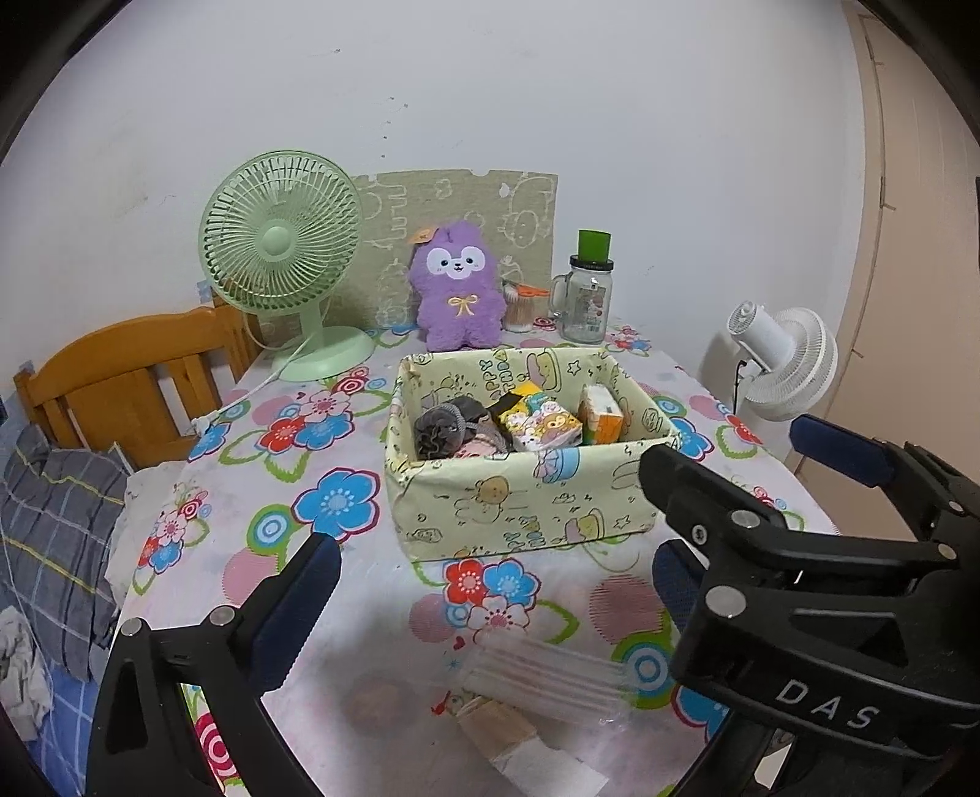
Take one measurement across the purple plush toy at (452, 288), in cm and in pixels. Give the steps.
Real size ≈ 12.0 cm
Edges: (420, 295), (496, 280)
Size in pixels = √((496 − 420)² + (295 − 280)²) = 77 px
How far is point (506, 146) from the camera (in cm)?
51.0
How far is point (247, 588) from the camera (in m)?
0.230
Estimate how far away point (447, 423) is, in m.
0.296
